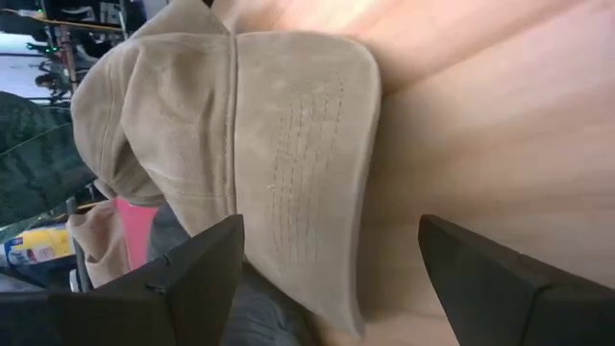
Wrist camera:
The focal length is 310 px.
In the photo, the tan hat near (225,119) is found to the left of the gripper.
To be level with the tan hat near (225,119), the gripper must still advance 5.5 cm.
